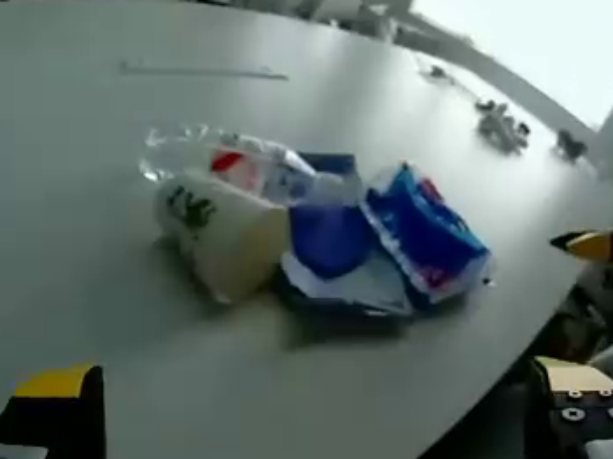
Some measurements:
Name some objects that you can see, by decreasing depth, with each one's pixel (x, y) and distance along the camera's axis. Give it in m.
1. blue plastic snack bag: [436, 251]; 0.318 m
2. white paper cup: [233, 239]; 0.225 m

